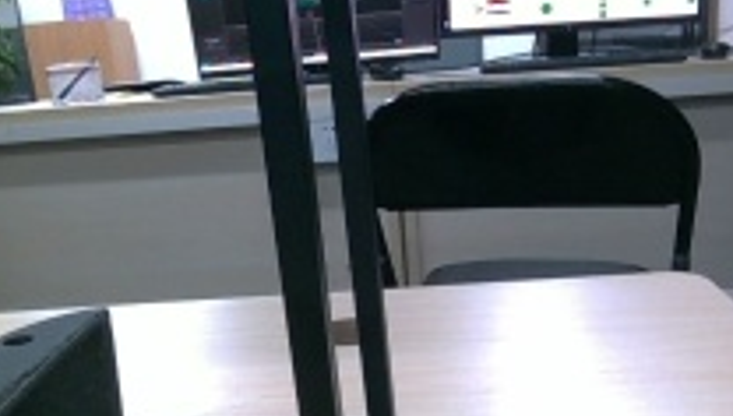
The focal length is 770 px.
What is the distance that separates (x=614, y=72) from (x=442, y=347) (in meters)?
1.296

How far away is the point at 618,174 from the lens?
1000mm

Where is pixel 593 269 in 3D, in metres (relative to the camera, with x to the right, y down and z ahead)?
(0.407, 0.111, 1.350)

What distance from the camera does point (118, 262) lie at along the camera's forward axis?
1.791 meters

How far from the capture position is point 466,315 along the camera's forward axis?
0.524 meters

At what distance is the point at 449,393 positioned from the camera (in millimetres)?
403

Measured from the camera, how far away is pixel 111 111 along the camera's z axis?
5.635ft

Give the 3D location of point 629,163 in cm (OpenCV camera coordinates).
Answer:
(34.1, -5.6, 98.9)

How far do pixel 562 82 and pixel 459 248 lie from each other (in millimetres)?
725

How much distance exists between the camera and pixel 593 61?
67.75 inches

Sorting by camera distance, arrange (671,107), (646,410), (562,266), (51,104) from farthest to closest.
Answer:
1. (51,104)
2. (562,266)
3. (671,107)
4. (646,410)

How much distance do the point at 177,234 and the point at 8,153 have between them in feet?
1.326

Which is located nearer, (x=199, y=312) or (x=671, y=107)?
(x=199, y=312)

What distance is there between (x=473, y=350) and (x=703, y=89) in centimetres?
132.9

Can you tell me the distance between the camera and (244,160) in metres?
1.716

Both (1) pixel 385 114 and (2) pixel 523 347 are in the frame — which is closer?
(2) pixel 523 347

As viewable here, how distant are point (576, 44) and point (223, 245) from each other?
98.0 cm

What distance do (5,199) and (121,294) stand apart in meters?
0.327

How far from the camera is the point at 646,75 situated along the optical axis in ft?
5.240

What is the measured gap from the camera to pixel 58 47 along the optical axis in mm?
4043

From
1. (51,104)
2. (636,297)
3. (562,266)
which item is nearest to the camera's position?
(636,297)

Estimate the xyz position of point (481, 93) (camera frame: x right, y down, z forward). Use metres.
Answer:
(0.147, -0.143, 0.992)

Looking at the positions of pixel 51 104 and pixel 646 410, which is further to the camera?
pixel 51 104
